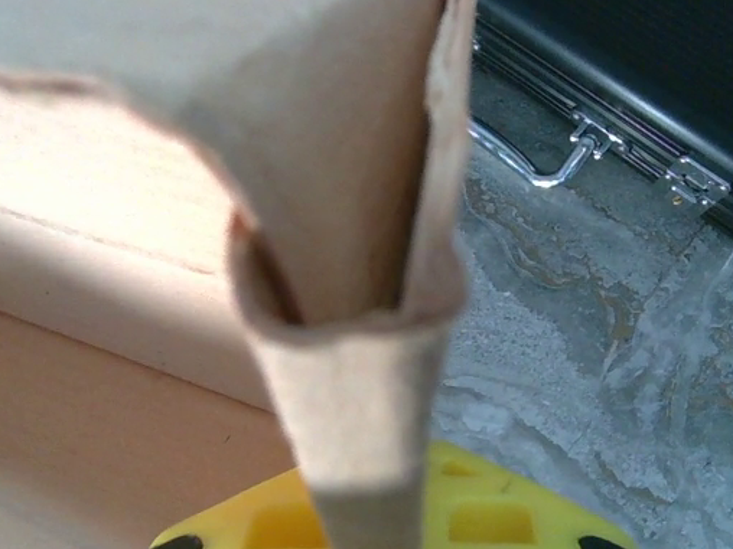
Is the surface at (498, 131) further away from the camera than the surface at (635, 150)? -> yes
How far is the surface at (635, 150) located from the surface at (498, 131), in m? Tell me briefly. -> Going straight from the surface at (635, 150) to the surface at (498, 131) covers 0.08 m.
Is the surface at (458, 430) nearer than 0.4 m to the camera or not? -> yes
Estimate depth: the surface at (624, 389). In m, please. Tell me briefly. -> The surface at (624, 389) has a depth from the camera of 0.28 m.
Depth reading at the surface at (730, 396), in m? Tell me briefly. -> The surface at (730, 396) sits 0.27 m from the camera.
